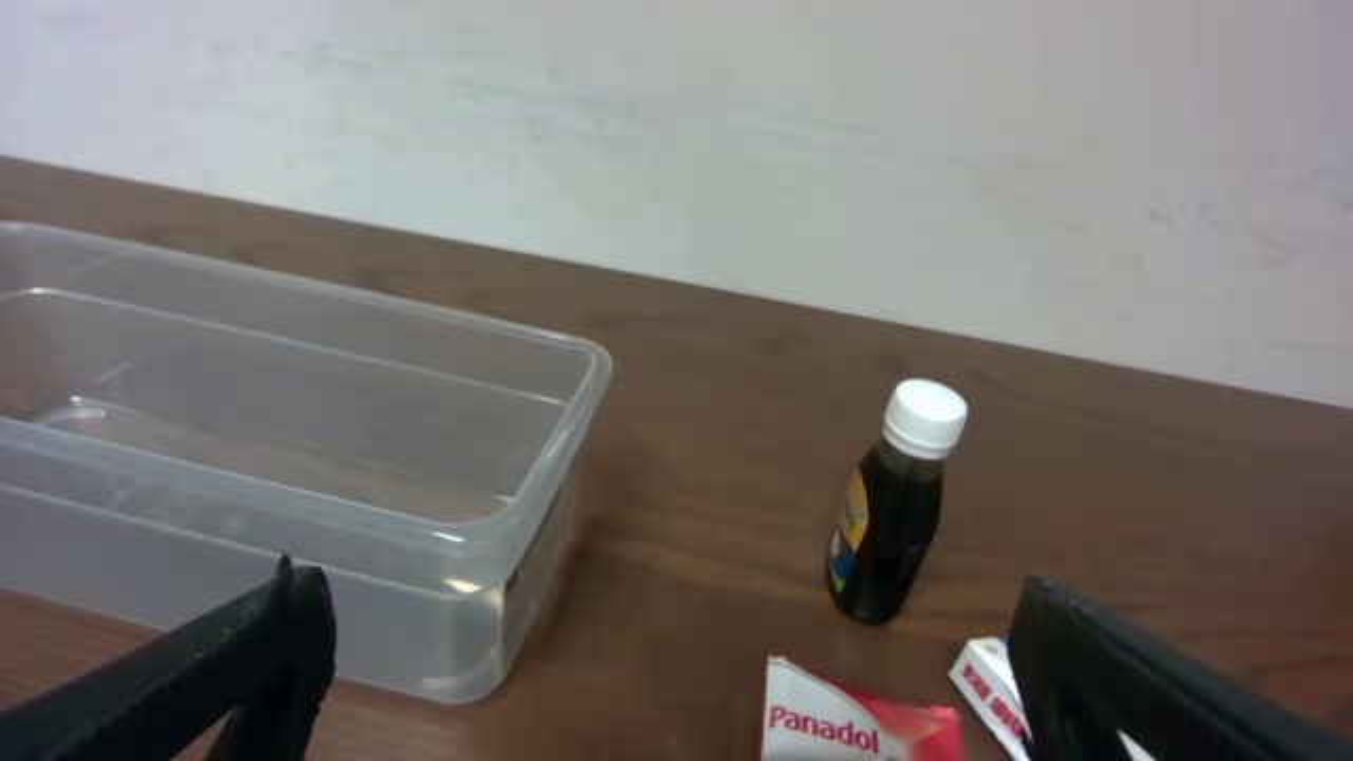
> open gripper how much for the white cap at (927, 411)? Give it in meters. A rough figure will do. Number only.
0.03
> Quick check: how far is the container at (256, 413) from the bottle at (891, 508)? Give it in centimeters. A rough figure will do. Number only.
31
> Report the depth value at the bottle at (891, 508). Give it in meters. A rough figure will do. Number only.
0.29
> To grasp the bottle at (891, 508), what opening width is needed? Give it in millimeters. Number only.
39
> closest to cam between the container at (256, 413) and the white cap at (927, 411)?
white cap
